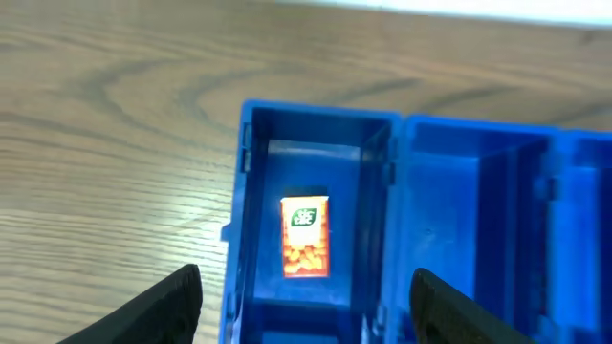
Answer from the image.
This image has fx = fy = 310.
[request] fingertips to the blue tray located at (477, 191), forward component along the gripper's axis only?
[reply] 16.0 cm
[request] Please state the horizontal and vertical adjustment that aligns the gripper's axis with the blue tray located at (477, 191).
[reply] right: 13.7 cm and down: 5.3 cm
